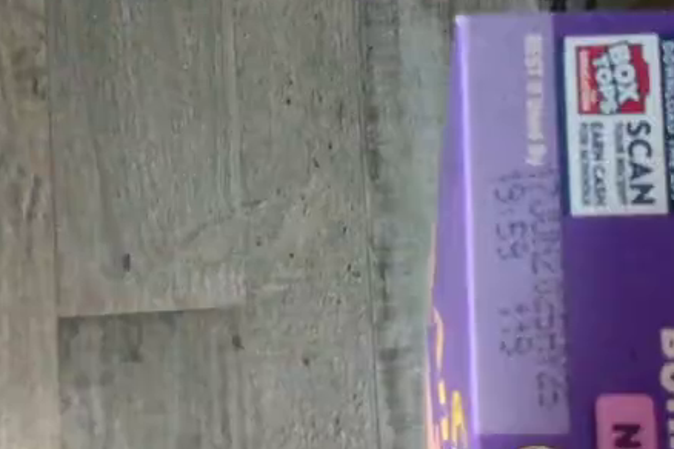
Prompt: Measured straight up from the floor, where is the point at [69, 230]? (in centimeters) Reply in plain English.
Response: Its height is 0.0 cm.

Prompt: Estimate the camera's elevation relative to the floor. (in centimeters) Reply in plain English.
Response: The camera is at 42.0 cm.

